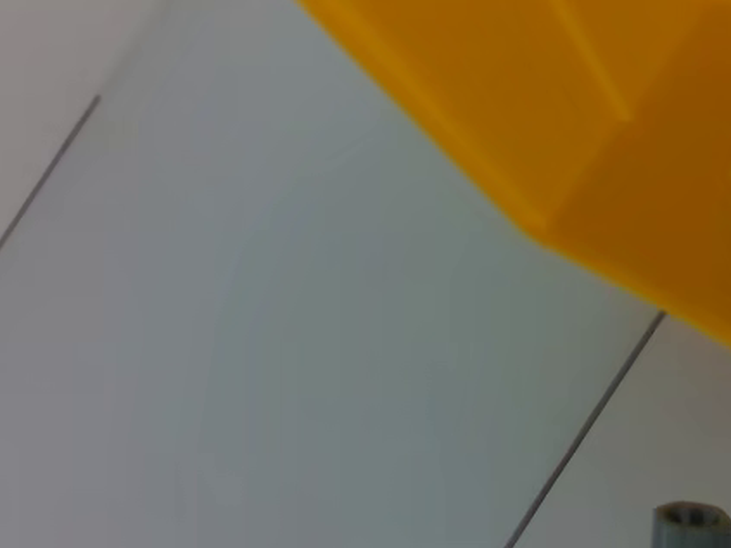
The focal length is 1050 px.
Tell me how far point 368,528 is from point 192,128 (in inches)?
10.98

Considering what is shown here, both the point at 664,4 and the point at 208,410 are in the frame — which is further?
the point at 208,410

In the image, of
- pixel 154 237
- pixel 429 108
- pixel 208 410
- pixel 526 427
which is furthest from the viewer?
pixel 154 237

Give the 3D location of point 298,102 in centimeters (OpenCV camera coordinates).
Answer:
(-3.8, -9.6, 60.2)

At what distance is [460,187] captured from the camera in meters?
0.522

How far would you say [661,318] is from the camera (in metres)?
0.446

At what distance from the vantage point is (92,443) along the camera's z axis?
1.931 ft

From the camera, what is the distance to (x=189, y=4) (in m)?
0.684

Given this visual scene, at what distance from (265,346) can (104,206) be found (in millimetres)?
170

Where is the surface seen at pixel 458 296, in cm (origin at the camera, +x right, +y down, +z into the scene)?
(4.4, 1.1, 50.0)

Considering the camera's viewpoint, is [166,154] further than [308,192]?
Yes

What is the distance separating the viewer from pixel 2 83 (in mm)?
648

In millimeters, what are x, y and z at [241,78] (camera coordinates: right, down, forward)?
(-73, -115, 634)

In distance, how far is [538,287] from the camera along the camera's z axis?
1.574 feet

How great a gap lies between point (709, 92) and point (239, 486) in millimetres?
290

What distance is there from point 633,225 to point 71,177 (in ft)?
1.336

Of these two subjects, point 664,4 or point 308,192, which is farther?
point 308,192

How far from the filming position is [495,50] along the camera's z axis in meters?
0.339

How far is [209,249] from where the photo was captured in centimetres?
59.5

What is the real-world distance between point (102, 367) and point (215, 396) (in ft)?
0.286

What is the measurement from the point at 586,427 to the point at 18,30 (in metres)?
0.413

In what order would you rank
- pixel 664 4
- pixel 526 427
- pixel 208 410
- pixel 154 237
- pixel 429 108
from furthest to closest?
1. pixel 154 237
2. pixel 208 410
3. pixel 526 427
4. pixel 664 4
5. pixel 429 108

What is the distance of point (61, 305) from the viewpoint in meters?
0.643
